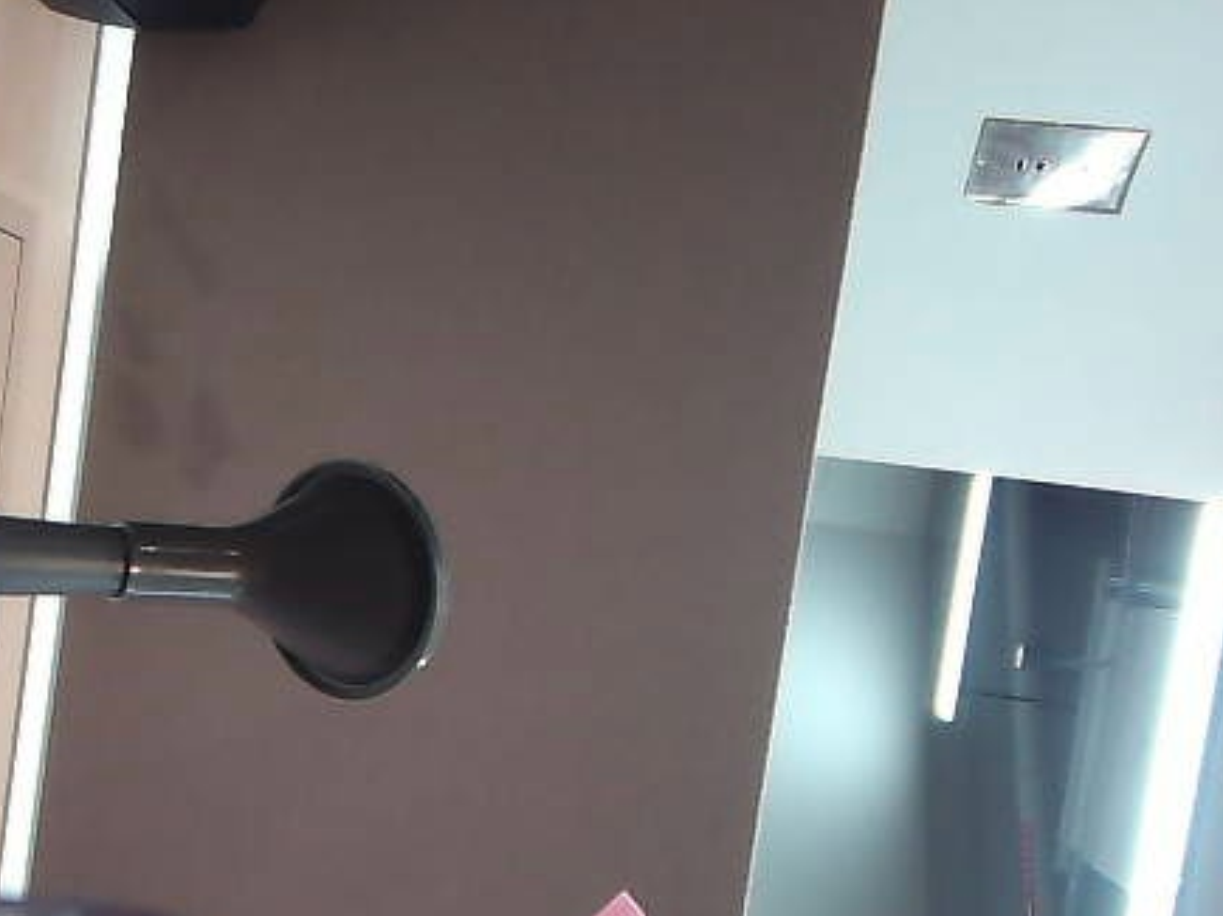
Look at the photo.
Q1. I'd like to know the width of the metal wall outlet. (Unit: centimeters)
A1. 10.9

